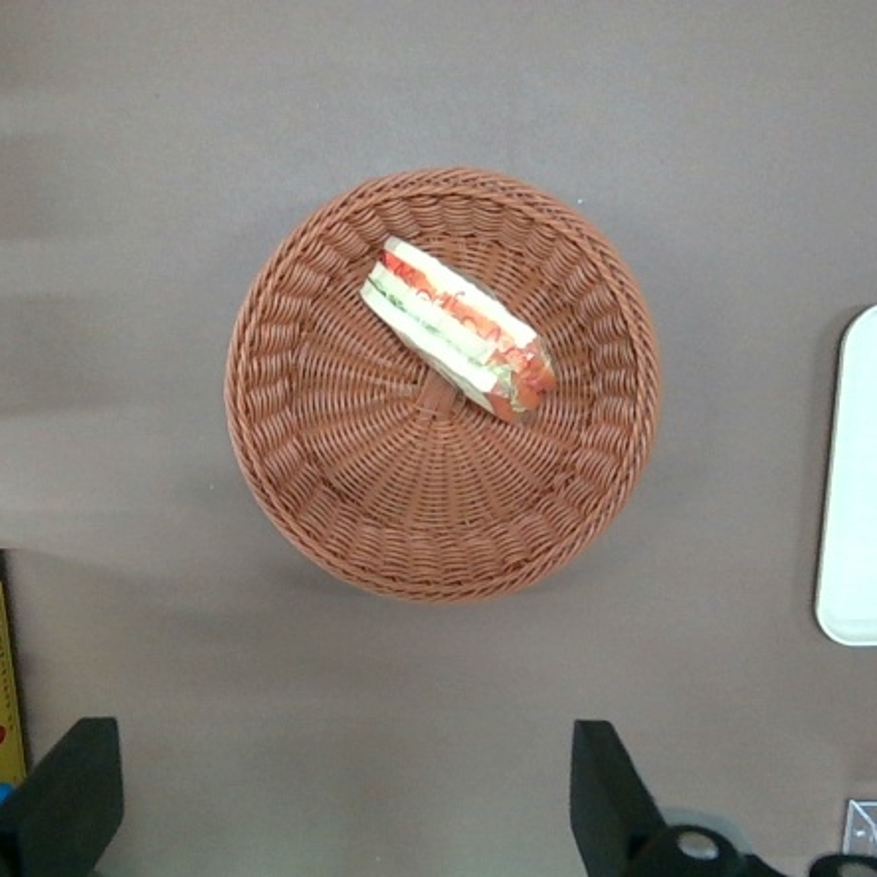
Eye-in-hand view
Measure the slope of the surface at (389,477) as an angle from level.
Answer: 1 degree
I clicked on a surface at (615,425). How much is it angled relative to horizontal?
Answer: 61 degrees
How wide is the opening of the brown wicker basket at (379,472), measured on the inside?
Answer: 0.27 meters
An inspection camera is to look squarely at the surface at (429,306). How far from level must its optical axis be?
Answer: 41 degrees
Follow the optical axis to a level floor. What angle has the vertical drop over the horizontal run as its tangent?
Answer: 80 degrees
